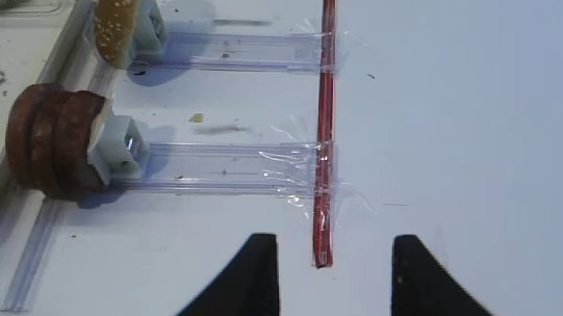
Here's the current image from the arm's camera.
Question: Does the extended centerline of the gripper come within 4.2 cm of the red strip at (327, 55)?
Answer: yes

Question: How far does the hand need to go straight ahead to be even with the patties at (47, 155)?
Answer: approx. 156 mm

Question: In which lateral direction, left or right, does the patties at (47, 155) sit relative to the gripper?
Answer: left

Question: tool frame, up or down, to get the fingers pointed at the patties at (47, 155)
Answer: down

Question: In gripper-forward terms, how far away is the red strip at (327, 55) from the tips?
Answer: approx. 298 mm

